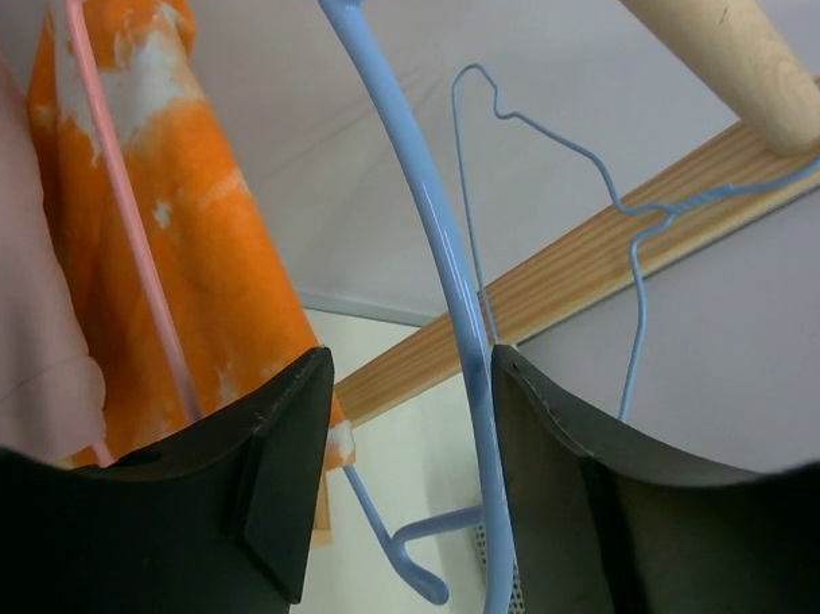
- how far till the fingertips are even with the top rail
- 0.105 m
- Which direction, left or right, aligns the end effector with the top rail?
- right
